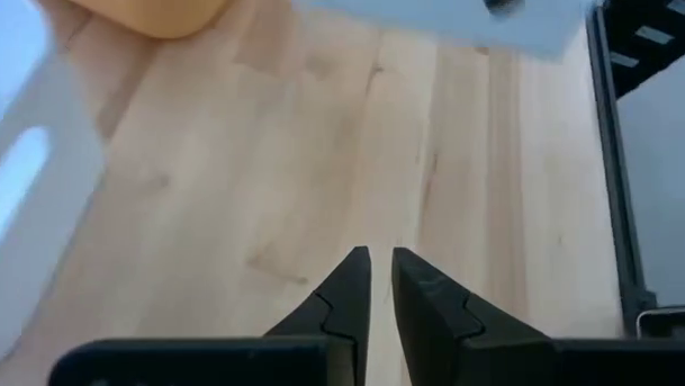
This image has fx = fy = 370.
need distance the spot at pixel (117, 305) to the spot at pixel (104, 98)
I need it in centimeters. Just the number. 11.5
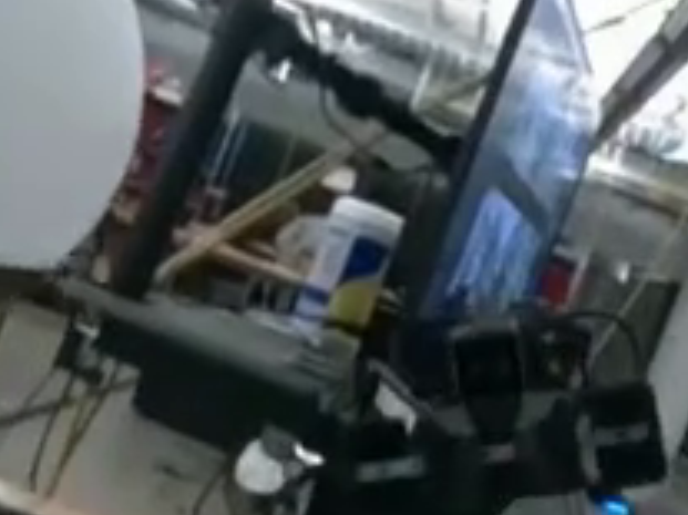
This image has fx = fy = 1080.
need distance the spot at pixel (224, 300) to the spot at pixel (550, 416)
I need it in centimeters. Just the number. 114.5
